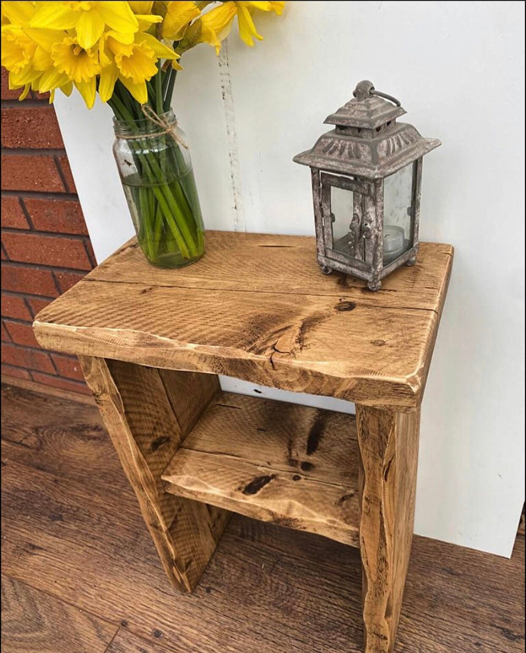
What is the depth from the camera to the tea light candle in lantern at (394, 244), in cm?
77.4
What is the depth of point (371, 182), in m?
0.72
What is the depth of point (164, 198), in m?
0.82
